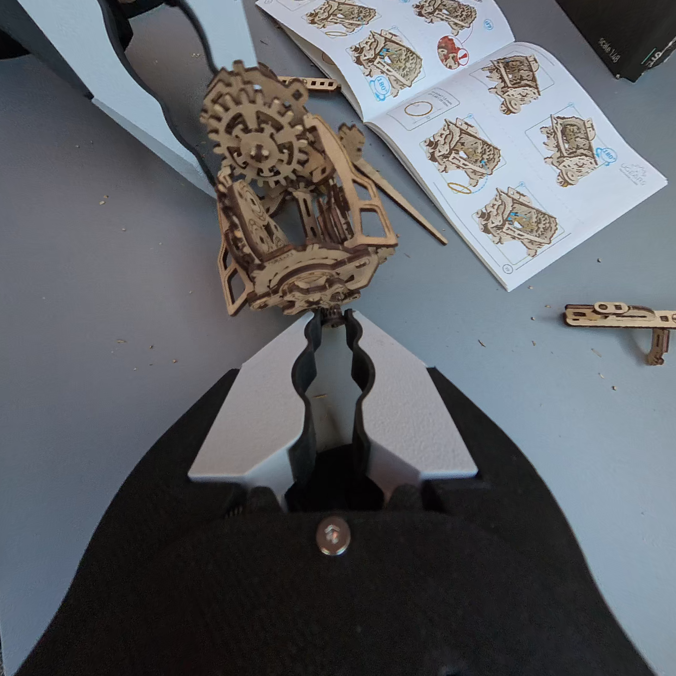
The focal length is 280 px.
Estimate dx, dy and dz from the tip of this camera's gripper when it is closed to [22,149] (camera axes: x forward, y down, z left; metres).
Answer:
(0.038, -0.114, 0.212)

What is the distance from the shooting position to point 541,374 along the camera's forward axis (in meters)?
0.16

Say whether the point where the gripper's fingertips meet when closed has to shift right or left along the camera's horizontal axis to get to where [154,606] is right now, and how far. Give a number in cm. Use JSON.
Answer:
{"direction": "left", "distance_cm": 2.6}

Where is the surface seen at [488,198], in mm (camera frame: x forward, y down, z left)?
(183, -90, -97)

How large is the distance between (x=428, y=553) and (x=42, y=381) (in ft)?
0.68

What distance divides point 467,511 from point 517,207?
7.66 inches

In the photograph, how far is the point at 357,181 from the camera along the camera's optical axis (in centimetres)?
11.7

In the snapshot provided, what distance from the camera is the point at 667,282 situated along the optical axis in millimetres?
172

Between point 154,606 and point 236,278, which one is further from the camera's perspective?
point 236,278

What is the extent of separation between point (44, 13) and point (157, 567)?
0.19 metres

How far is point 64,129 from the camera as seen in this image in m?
0.20

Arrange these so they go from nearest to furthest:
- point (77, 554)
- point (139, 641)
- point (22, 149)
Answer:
point (139, 641), point (77, 554), point (22, 149)

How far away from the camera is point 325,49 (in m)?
0.19

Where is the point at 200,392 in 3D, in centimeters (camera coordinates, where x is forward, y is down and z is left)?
(15.5, 3.0, 7.5)

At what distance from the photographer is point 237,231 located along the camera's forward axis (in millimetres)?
112

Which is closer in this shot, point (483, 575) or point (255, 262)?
point (483, 575)

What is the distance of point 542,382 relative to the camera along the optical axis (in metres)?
0.16

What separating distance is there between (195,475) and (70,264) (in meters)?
0.18

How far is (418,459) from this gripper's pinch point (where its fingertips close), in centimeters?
9.8

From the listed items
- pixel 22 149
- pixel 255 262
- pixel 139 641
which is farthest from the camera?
pixel 22 149

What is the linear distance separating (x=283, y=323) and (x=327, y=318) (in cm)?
3.7

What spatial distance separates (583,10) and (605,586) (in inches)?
14.92

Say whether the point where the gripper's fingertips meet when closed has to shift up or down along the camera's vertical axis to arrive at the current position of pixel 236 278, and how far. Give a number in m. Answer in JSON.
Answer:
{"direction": "up", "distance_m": 0.022}

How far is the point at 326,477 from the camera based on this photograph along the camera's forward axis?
0.14m

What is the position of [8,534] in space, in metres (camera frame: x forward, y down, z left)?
(0.137, 0.095, 0.159)

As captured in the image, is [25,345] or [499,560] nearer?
[499,560]

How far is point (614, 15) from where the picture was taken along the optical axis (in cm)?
19.9
